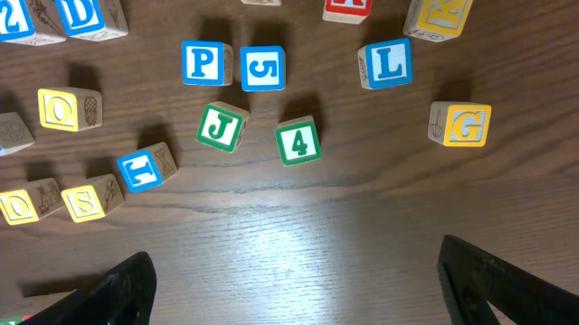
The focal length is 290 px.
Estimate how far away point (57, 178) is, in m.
0.27
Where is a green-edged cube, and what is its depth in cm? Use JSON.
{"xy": [226, 118], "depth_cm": 21.8}
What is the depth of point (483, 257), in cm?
7.5
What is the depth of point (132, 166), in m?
0.23
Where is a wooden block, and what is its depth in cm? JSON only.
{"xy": [31, 202], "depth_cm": 24.7}
